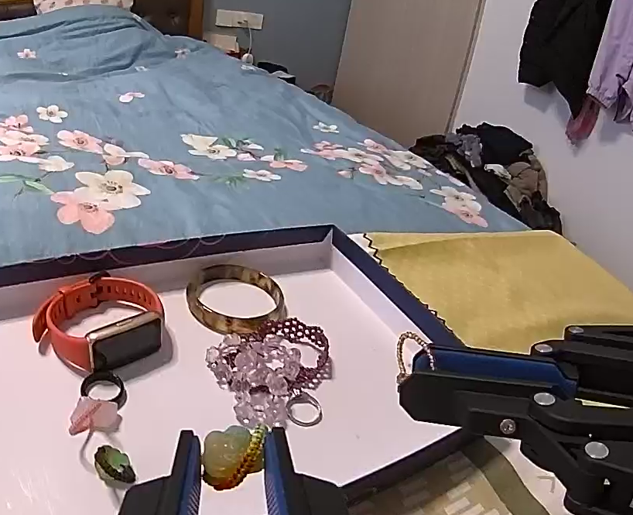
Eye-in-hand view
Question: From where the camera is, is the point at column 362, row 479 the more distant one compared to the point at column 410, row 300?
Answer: Nope

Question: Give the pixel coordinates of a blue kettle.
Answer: Blue kettle not visible

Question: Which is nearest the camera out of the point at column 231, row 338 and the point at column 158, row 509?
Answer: The point at column 158, row 509

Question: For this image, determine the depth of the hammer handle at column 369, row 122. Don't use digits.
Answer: Not in view

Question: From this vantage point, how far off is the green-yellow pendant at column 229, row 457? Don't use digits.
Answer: Eleven centimetres

